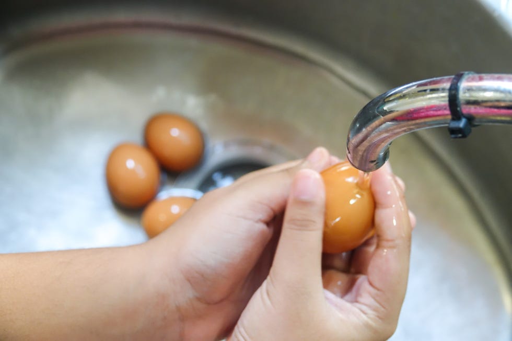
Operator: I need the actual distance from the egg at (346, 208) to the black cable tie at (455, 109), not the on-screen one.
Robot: approx 5.3 in
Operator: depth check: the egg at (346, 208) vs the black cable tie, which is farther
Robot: The egg, by depth.
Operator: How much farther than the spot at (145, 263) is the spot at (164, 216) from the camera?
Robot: Around 3.2 in, I think.
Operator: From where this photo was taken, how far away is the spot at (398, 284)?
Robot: Depth: 17.7 in.
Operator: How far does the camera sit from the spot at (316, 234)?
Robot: The depth is 16.9 in.
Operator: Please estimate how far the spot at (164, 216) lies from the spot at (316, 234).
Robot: 6.8 in
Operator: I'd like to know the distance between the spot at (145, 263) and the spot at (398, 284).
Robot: The distance is about 6.5 in.
